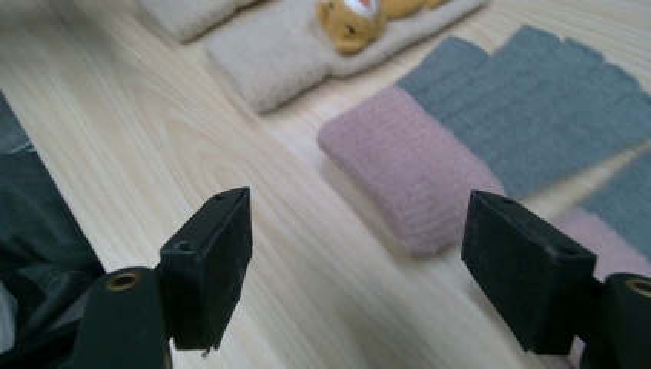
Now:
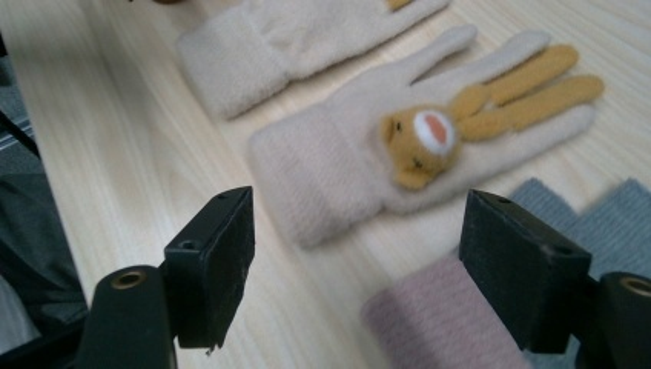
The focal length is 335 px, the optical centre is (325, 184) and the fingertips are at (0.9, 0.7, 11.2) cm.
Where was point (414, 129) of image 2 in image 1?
[342, 0]
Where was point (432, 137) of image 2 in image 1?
[357, 2]
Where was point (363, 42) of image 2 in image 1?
out of view
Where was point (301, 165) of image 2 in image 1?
[253, 50]
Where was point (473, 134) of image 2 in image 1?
[395, 9]
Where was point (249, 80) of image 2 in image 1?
[200, 4]
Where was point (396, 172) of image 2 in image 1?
[335, 42]
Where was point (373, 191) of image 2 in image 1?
[318, 57]
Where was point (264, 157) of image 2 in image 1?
[220, 49]
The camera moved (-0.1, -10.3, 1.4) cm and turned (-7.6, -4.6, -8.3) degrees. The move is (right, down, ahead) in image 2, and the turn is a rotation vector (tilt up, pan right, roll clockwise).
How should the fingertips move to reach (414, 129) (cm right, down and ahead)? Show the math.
In image 1: (342, 0)
Lens distortion: small
Corrected for the turn = (342, 0) rotated by (7.6, 4.6, 8.3) degrees = (404, -58)
Disparity in y = -58 - 129 = -187 px
Pixels from centre = -58 - 184 = -242 px
Depth = (focal length * move down - pixels from centre * move ahead) / disparity = (335 * (-10.3) - (-242) * 1.4) / (-187) = (-3450.5 - (-338.8)) / (-187) = -3111.7 / (-187) = 16.6 cm
Right of the camera = (x - centre x) * depth / focal length = (414 - 325) * 16.6 / 335 = 4.4 cm
Down from the camera = (y - centre y) * depth / focal length = (129 - 184) * 16.6 / 335 = -2.7 cm
Offset = (right, down, depth) - fingertips = (4.4, -2.7, 16.6) - (0.9, 0.7, 11.2) = (3.5, -3.4, 5.4) cm
Between the fingers? no
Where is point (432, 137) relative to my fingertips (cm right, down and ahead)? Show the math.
In image 1: (357, 2)
Lens distortion: small
Corrected for the turn = (357, 2) rotated by (7.6, 4.6, 8.3) degrees = (421, -54)
Disparity in y = -54 - 137 = -191 px
Pixels from centre = -54 - 184 = -238 px
Depth = (focal length * move down - pixels from centre * move ahead) / disparity = (335 * (-10.3) - (-238) * 1.4) / (-191) = (-3450.5 - (-333.2)) / (-191) = -3117.3 / (-191) = 16.3 cm
Right of the camera = (x - centre x) * depth / focal length = (432 - 325) * 16.3 / 335 = 5.2 cm
Down from the camera = (y - centre y) * depth / focal length = (137 - 184) * 16.3 / 335 = -2.3 cm
Offset = (right, down, depth) - fingertips = (5.2, -2.3, 16.3) - (0.9, 0.7, 11.2) = (4.3, -3.0, 5.1) cm
Between the fingers? no
